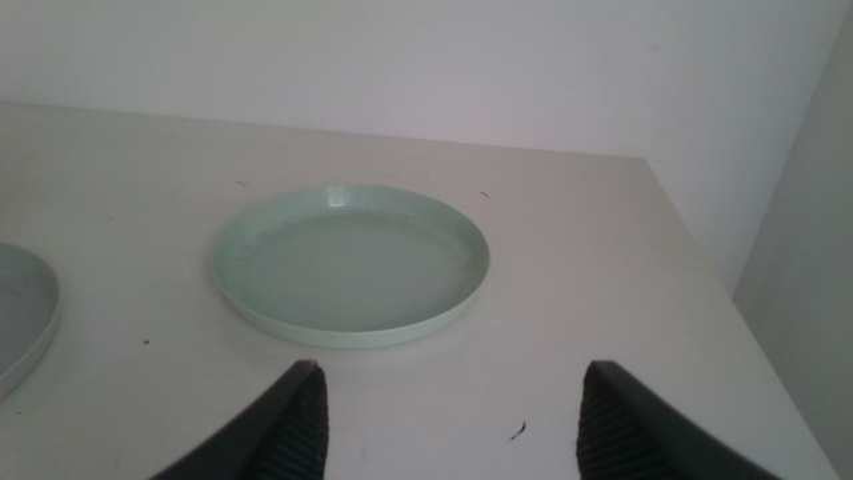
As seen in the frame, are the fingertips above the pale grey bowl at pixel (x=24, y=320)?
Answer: no
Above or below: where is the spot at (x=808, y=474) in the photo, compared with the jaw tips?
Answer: below
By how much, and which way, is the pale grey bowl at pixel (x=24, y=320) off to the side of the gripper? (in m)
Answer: 0.237 left
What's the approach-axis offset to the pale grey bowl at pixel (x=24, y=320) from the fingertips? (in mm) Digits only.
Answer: 207
